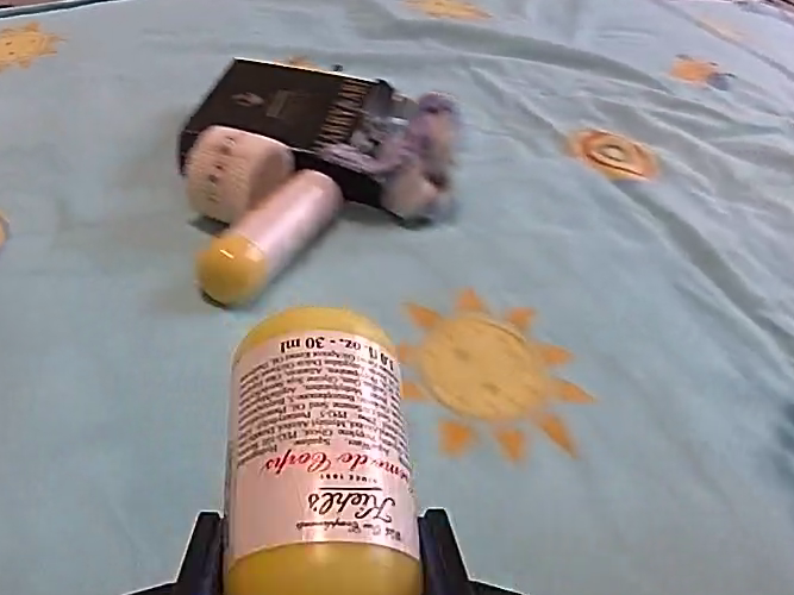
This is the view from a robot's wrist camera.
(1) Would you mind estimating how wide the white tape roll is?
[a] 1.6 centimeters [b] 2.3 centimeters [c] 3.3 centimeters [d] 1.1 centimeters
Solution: [c] 3.3 centimeters
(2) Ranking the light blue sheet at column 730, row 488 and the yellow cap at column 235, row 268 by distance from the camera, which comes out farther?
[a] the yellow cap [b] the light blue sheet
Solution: [a] the yellow cap
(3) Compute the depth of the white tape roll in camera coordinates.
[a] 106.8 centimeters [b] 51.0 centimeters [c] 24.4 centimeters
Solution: [c] 24.4 centimeters
